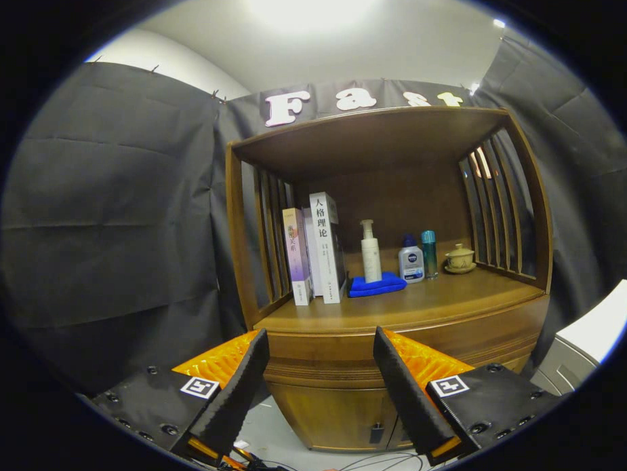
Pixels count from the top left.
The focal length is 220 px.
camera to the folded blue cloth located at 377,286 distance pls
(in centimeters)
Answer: 47.3 cm
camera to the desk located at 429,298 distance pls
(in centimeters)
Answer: 37.7 cm
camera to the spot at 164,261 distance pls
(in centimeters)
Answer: 70.4 cm
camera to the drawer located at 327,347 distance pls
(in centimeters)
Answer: 30.3 cm
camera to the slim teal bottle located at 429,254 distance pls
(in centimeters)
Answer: 50.8 cm
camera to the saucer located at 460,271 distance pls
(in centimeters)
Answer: 47.8 cm
